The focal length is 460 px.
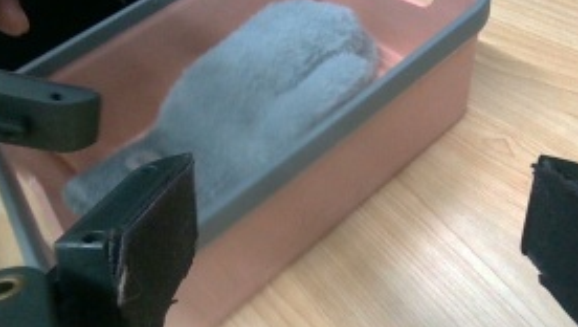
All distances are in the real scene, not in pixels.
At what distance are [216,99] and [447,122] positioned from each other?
0.144m

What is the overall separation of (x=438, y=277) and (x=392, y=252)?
28mm

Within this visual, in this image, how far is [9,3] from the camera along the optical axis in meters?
0.202

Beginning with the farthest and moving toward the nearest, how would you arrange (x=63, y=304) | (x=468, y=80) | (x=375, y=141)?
(x=468, y=80), (x=375, y=141), (x=63, y=304)

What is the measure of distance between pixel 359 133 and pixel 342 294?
87mm

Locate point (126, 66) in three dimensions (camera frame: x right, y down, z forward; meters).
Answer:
(-0.113, -0.068, 0.324)

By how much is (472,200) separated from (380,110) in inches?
3.50

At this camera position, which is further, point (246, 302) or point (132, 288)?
point (246, 302)

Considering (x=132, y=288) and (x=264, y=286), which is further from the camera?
(x=264, y=286)

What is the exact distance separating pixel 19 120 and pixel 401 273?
188 millimetres

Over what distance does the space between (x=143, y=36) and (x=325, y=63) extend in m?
0.135

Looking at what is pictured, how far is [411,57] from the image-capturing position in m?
0.215

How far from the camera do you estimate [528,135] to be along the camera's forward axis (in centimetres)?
27.6

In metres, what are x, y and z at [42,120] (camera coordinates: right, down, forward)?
(-0.073, -0.013, 0.140)

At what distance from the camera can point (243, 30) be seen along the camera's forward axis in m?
0.301

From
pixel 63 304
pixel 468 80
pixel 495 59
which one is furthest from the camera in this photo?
pixel 495 59

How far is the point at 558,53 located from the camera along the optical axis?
0.313 meters

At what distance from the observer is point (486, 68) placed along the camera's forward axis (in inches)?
12.61

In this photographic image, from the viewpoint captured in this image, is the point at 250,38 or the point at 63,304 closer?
the point at 63,304

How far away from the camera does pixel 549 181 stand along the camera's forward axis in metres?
0.085

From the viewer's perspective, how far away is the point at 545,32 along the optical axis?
329 millimetres

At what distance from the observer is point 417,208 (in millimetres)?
264

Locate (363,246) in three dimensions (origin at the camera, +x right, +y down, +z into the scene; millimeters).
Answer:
(43, 47, 257)
